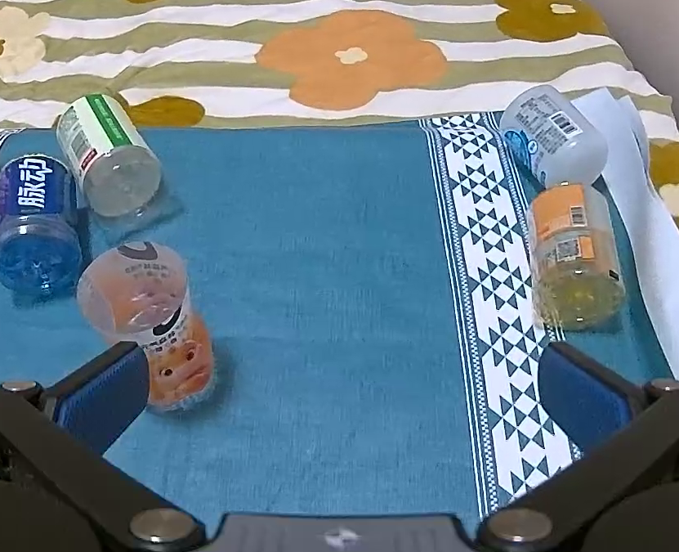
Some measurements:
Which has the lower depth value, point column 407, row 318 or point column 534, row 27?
Point column 407, row 318
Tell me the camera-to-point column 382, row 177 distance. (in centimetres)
47.2 centimeters
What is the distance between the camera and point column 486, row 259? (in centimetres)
41.8 centimeters
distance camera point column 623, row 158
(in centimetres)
43.0 centimeters
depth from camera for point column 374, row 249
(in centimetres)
42.6 centimeters
